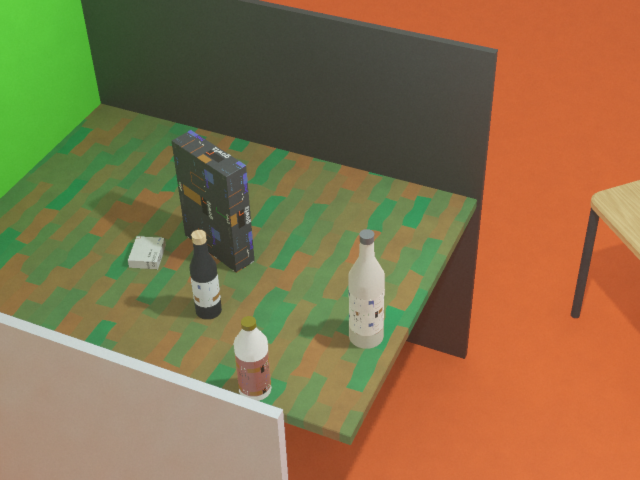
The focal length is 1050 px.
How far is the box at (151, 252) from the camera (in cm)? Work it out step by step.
True size ~ 7.8 cm
Edge pixels: (131, 251), (162, 253)
Size in pixels = sqrt((162 - 131)**2 + (253 - 251)**2) = 31 px
Depth = focal length * true size / size in pixels = 1050 * 7.8 / 31 = 264.2 cm
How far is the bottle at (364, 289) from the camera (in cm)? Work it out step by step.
True size ~ 7.1 cm
Edge pixels: (349, 289), (383, 289)
Size in pixels = 383 - 349 = 34 px
Depth = focal length * true size / size in pixels = 1050 * 7.1 / 34 = 219.3 cm
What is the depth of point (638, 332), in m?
3.14
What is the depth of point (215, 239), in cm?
249.3
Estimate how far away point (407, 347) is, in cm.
311.9
